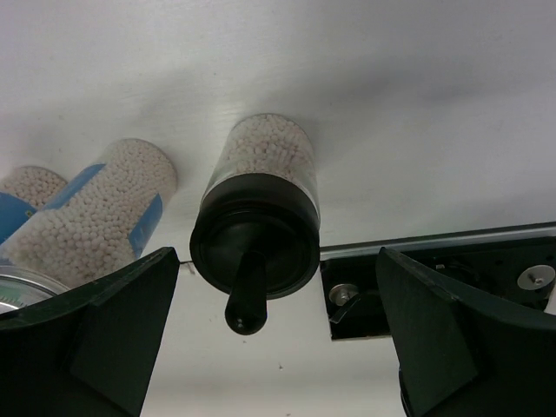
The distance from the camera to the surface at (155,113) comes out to 235 millimeters.
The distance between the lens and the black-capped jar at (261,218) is 146 millimeters.
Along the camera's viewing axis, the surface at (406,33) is 200 millimeters out.
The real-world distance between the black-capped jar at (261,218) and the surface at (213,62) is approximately 123 millimeters.
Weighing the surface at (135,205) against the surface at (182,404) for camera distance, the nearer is the surface at (135,205).
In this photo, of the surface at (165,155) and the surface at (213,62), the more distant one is the surface at (165,155).
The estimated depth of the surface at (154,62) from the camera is 216 millimeters.
